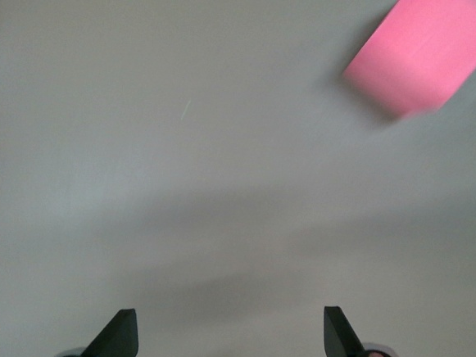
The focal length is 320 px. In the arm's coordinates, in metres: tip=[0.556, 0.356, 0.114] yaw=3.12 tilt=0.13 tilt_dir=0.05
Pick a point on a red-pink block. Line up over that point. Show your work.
Red-pink block: at (428, 44)
Spot straight below the gripper: (254, 249)
Offset right in the picture ≈ 0.117 m
Offset up in the picture ≈ 0.149 m
Picture right, in the arm's axes = (cos(yaw), sin(yaw)) = (cos(3.12), sin(3.12)) = (-1.000, 0.022)
Picture up, in the arm's axes = (-sin(yaw), cos(yaw)) = (-0.022, -1.000)
Move = offset right × picture right + offset up × picture up = 0.117 × (-1.000, 0.022) + 0.149 × (-0.022, -1.000) = (-0.120, -0.146) m
Target = tip + move = (0.556, 0.356) + (-0.120, -0.146) = (0.436, 0.210) m
Distance to move = √((-0.120)² + (-0.146)²) = 0.189 m
Lined up already (within 0.02 m)? 0.189 ≥ 0.02, so no
